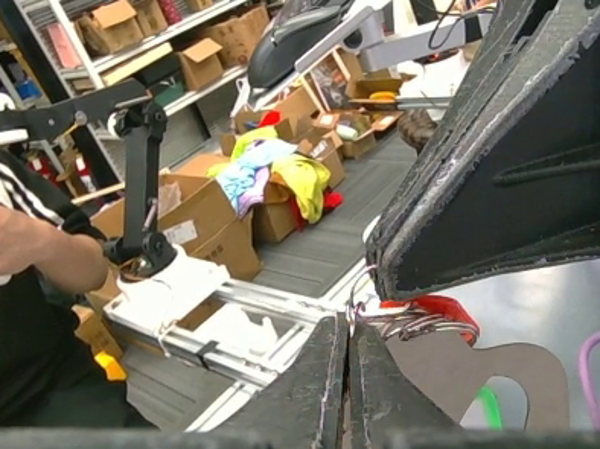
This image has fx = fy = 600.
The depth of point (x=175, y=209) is 2.3 m.
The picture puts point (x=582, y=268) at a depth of 0.7 m.
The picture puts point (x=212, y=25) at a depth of 4.0 m.
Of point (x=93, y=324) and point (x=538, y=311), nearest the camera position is point (x=538, y=311).
